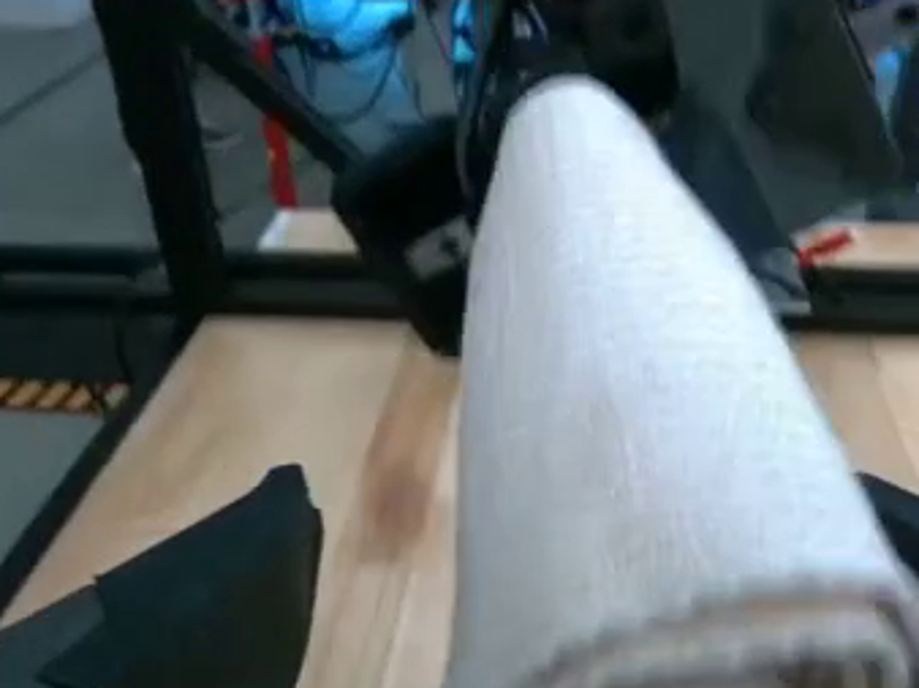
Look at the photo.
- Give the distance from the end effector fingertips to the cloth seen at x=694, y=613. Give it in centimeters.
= 4.3
